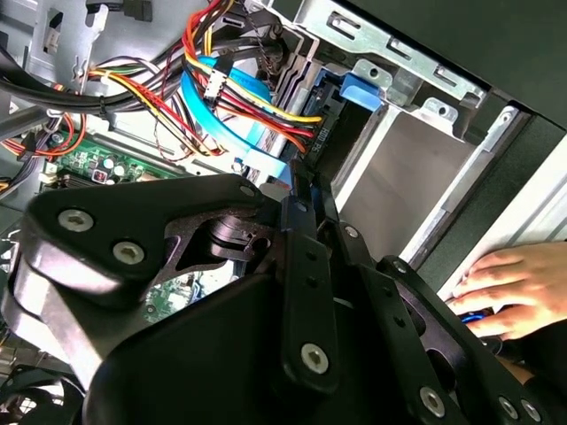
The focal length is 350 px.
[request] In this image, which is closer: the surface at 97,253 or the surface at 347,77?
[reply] the surface at 97,253
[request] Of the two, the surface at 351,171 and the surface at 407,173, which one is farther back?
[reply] the surface at 407,173
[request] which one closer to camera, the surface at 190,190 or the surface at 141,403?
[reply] the surface at 141,403
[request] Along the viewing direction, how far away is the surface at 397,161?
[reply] 25.7cm
